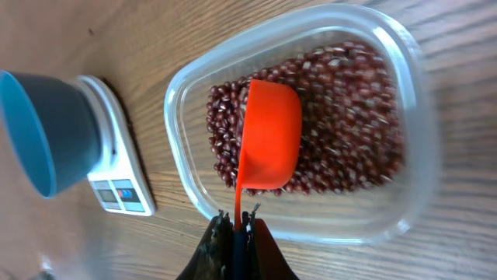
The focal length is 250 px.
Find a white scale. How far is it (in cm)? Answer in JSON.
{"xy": [118, 182], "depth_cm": 37.6}
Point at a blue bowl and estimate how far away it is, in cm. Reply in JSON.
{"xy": [47, 113], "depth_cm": 27.4}
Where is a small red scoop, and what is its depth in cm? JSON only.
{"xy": [273, 113], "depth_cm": 13.7}
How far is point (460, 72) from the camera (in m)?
0.140
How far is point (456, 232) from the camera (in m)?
0.160
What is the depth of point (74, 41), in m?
0.399
